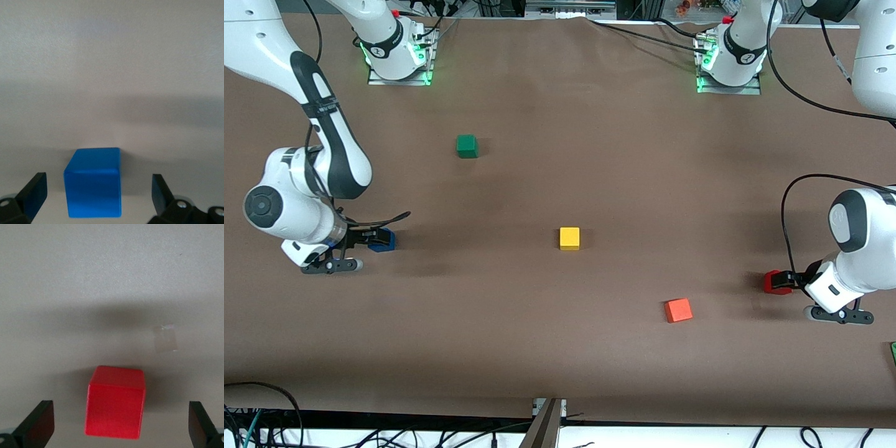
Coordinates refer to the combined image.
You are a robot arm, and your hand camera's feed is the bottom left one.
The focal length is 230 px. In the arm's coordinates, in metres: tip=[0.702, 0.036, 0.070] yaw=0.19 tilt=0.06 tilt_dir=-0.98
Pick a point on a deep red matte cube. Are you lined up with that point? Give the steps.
Deep red matte cube: at (115, 401)
Spot straight below the gripper: (123, 385)
Error right in the picture: about -0.007 m
Error up in the picture: about -0.012 m
Picture right, in the arm's axes = (cos(yaw), sin(yaw)) = (cos(0.19), sin(0.19)) = (0.982, 0.189)
Picture up, in the arm's axes = (-sin(yaw), cos(yaw)) = (-0.189, 0.982)
Move = error right * picture right + error up * picture up = -0.007 * (0.982, 0.189) + (-0.012) * (-0.189, 0.982) = (-0.005, -0.013) m
New position = tip + move = (0.702, 0.036) + (-0.005, -0.013) = (0.697, 0.023) m
Length of the move = sqrt((-0.005)^2 + (-0.013)^2) = 0.014 m
Lined up (within 0.02 m)? 0.014 < 0.02, so yes
